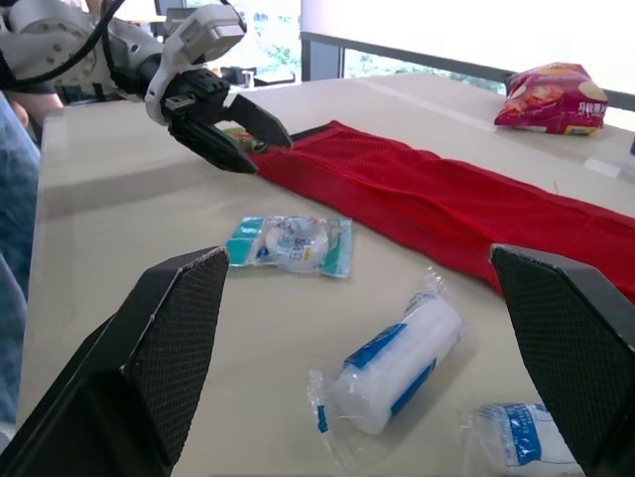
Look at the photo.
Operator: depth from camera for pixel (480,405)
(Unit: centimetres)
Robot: 19.9
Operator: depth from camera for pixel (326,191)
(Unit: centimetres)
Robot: 38.3
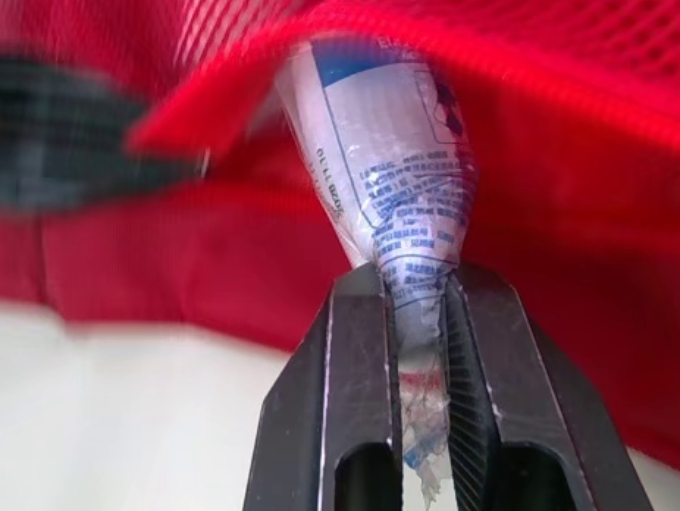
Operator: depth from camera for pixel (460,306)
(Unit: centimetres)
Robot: 7.6
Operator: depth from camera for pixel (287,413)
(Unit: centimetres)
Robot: 6.4
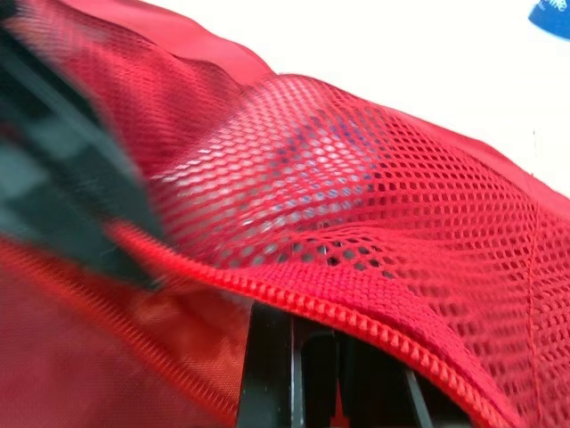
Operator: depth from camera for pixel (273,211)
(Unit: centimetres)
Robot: 8.8
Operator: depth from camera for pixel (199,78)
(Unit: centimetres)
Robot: 13.3
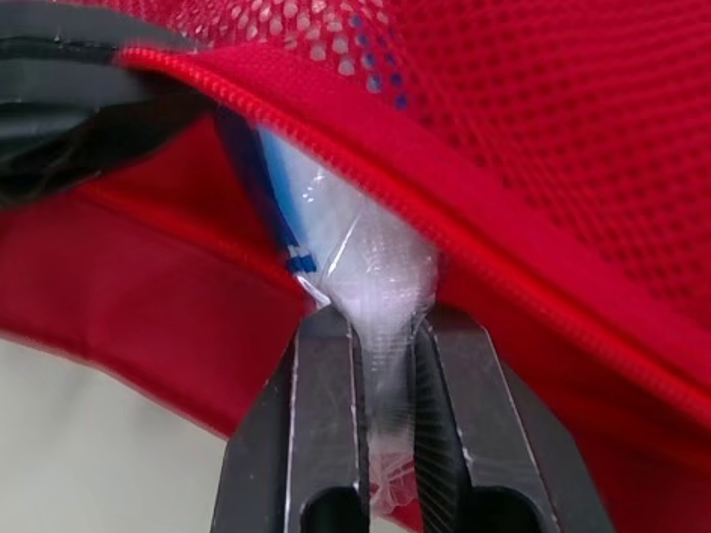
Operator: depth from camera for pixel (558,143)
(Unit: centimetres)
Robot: 10.5
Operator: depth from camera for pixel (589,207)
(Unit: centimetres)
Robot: 10.2
